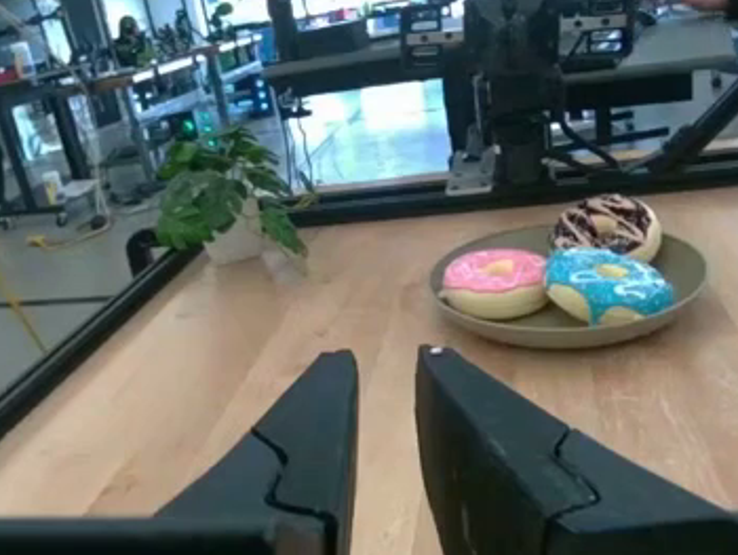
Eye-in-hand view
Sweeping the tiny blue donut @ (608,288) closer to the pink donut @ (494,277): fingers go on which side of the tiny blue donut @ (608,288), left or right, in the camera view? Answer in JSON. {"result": "right"}
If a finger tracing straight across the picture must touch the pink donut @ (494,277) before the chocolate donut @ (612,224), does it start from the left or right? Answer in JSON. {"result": "left"}
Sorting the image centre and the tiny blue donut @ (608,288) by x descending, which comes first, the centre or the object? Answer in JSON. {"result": "the object"}
